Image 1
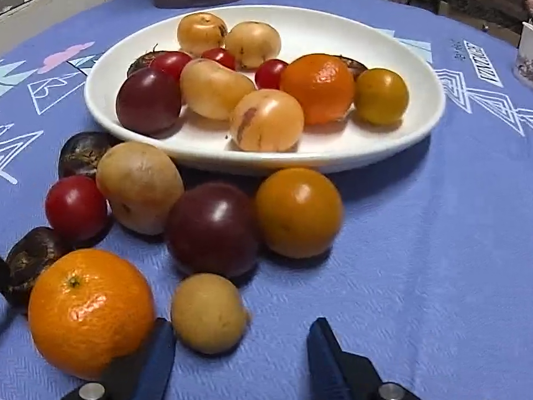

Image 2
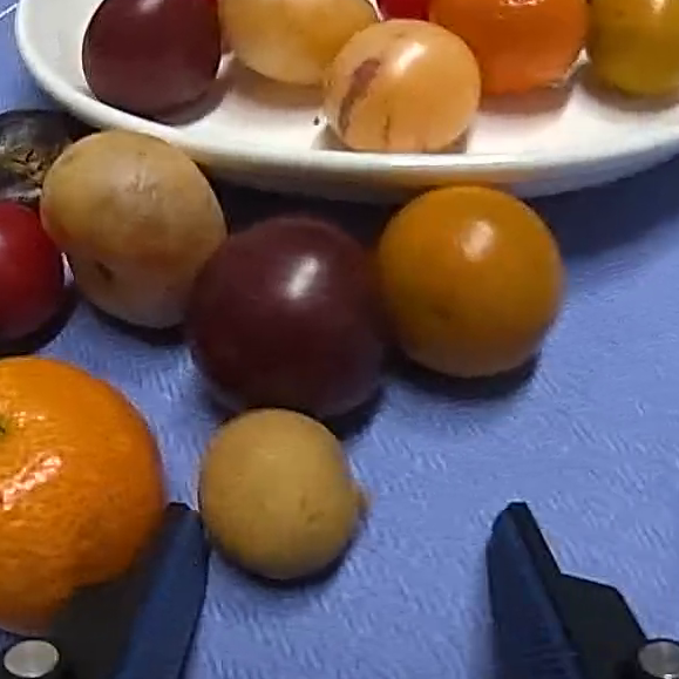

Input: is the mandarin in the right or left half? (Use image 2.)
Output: left
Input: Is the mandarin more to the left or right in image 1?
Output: left
